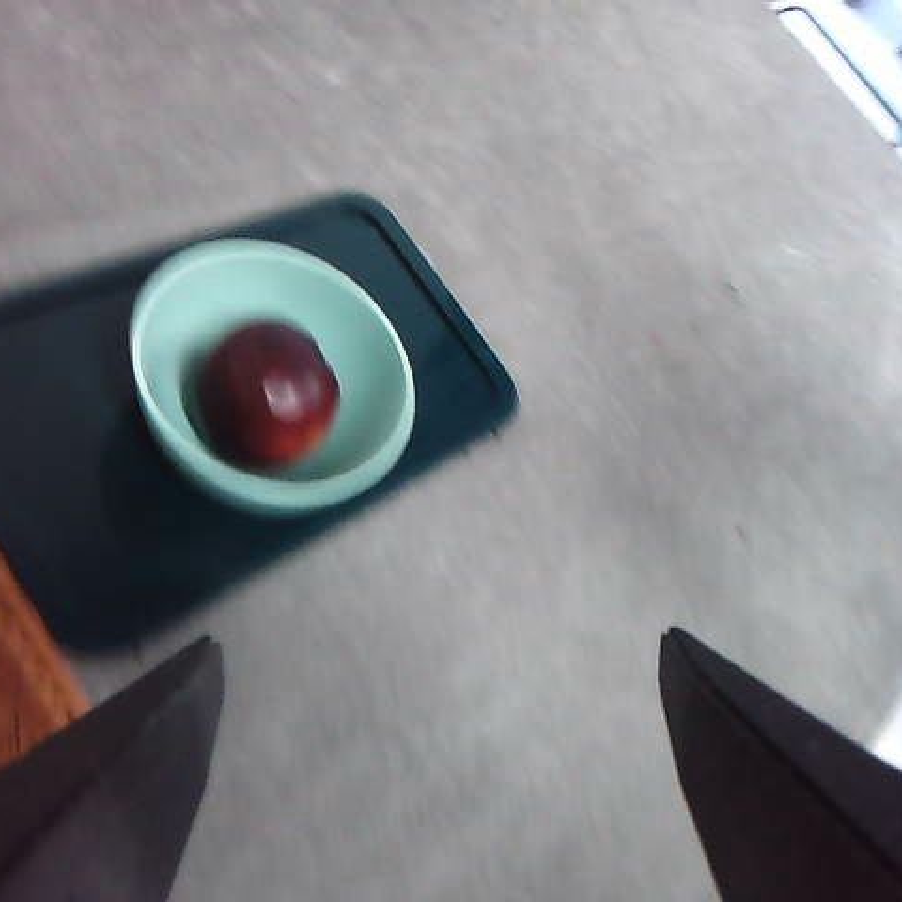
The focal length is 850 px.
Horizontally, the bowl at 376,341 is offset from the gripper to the left.
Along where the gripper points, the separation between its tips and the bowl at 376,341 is 29.0 cm.
